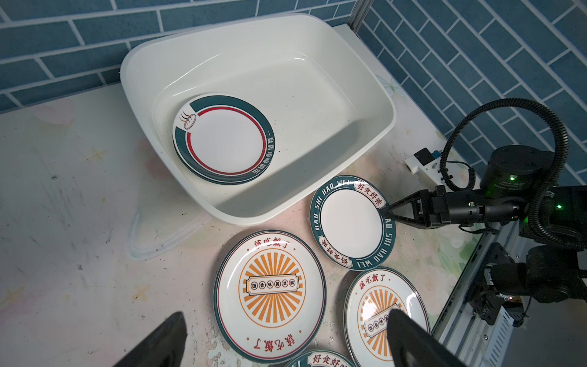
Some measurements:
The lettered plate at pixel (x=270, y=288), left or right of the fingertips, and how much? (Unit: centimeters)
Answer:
2.8 cm to the left
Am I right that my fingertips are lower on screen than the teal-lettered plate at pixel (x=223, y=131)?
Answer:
yes
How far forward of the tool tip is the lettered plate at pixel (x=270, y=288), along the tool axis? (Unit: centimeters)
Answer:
approx. 17.1 cm
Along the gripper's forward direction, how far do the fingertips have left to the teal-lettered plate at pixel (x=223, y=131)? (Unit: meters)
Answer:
approx. 0.324 m
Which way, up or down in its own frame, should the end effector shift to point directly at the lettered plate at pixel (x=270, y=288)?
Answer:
down
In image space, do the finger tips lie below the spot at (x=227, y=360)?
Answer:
no
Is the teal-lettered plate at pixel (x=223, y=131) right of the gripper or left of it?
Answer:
left
